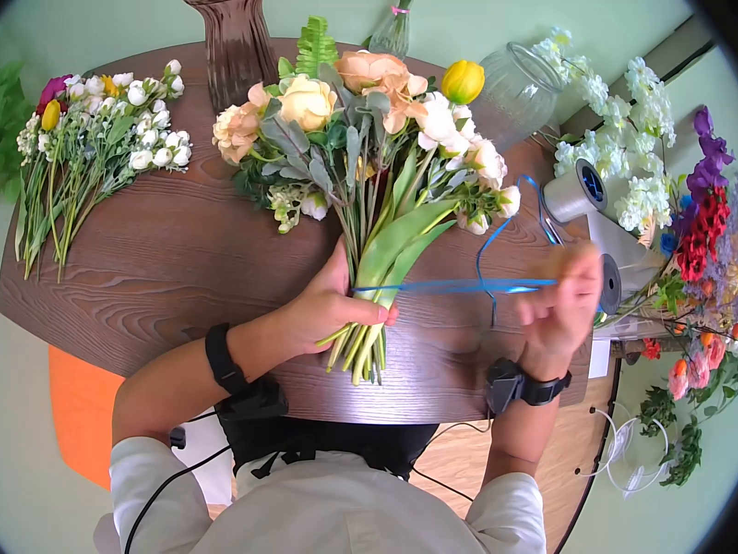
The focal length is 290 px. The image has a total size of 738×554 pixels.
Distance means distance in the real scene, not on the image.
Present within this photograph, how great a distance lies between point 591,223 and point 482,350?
0.67 m

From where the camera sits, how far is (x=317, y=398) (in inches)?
11.61

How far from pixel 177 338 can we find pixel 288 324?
152 mm

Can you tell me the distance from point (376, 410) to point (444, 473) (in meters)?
1.06

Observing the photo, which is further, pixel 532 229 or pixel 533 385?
pixel 532 229

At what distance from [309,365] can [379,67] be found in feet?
0.97

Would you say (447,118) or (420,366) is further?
(420,366)

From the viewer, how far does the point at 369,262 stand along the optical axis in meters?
0.25

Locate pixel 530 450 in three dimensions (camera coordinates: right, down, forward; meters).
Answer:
(0.215, 0.222, 0.274)

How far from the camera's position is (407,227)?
0.755 feet

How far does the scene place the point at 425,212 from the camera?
0.736ft

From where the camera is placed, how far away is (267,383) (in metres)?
0.25

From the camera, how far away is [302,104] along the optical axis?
174 millimetres

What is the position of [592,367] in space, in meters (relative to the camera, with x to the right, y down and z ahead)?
(1.137, 0.445, 1.041)

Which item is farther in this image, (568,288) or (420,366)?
(420,366)

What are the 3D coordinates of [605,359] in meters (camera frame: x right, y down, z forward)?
(1.299, 0.436, 1.091)

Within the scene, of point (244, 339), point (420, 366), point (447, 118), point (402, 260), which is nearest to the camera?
point (447, 118)

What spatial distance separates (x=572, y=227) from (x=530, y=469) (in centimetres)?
41.1

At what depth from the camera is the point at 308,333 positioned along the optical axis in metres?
0.24

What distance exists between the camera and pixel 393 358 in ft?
1.05

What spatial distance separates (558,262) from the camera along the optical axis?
0.552 feet

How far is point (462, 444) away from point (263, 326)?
117.4 cm

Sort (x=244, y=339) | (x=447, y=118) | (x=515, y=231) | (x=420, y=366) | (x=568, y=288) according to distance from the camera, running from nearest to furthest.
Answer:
(x=568, y=288)
(x=447, y=118)
(x=244, y=339)
(x=420, y=366)
(x=515, y=231)
